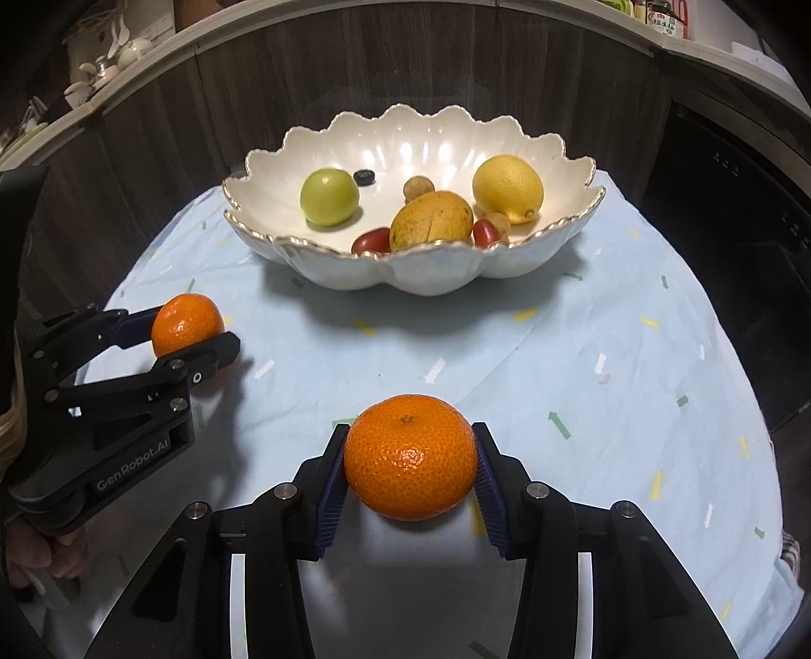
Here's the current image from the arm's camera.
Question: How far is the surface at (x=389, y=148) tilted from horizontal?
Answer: 47°

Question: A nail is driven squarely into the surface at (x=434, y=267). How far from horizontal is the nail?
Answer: 22°

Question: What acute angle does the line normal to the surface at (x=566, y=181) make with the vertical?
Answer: 57°

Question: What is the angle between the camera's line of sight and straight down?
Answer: 39°

